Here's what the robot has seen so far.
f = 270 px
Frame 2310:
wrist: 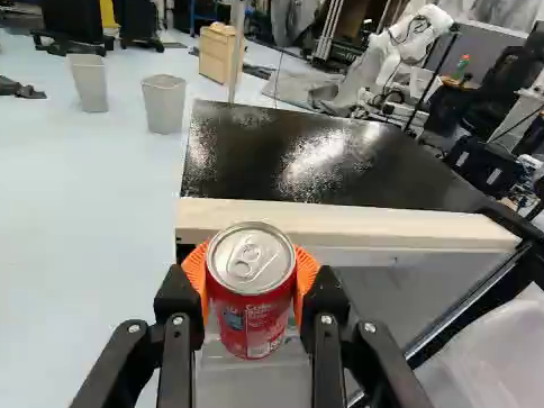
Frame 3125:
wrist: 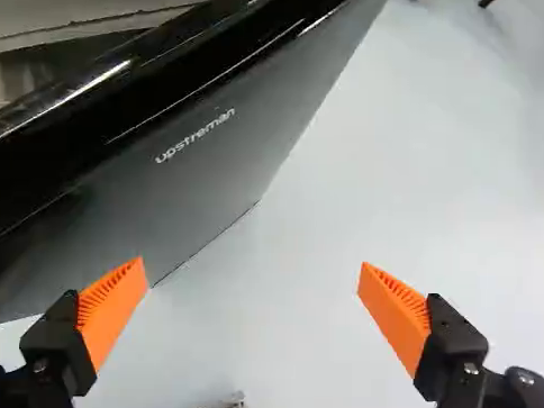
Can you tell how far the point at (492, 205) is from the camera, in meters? I'd estimate 1.159 m.
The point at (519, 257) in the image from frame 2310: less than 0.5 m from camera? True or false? true
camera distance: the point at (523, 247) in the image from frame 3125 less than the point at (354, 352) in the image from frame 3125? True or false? false
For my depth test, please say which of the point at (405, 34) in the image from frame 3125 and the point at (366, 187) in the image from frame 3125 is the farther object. My answer is the point at (405, 34) in the image from frame 3125.
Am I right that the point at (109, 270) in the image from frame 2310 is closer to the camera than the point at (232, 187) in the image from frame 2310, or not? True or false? false
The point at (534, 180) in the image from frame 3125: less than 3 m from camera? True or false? true
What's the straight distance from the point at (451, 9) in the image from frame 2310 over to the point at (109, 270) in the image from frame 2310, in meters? It comes to 3.998 m.
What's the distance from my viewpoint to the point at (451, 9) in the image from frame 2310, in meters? It's about 2.993 m away.
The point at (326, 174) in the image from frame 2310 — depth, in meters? It's 0.402 m away.
